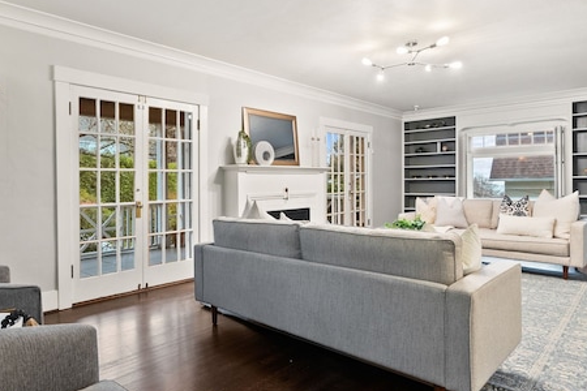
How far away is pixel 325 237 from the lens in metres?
2.52

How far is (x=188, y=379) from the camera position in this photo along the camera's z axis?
2320 millimetres

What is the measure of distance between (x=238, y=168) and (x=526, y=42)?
3.30 m

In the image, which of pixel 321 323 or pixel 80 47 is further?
pixel 80 47

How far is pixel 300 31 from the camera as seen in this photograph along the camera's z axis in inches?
151

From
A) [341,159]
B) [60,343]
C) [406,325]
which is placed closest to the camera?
[60,343]

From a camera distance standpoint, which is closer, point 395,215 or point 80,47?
point 80,47

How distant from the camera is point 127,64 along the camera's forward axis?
399 centimetres

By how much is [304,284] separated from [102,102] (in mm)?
2699

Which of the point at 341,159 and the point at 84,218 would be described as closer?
the point at 84,218

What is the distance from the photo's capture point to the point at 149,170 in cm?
423

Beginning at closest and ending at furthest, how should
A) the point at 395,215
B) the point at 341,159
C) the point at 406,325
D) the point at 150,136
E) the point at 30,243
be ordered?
the point at 406,325 → the point at 30,243 → the point at 150,136 → the point at 341,159 → the point at 395,215

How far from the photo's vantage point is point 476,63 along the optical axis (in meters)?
5.01

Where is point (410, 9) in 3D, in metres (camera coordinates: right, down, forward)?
(0.94, -1.51, 3.38)

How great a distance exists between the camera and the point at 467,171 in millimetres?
7937

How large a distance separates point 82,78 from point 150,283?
7.02 ft

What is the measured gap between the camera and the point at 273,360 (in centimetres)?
260

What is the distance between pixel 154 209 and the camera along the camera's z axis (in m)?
4.30

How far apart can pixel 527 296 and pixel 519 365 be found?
167cm

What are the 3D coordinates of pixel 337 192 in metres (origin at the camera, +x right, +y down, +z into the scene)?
(0.71, -0.06, 6.90)

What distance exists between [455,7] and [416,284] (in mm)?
2437

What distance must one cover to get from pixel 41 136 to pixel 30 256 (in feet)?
3.36

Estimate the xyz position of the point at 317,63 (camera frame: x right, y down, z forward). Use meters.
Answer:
(0.28, -1.57, 4.87)
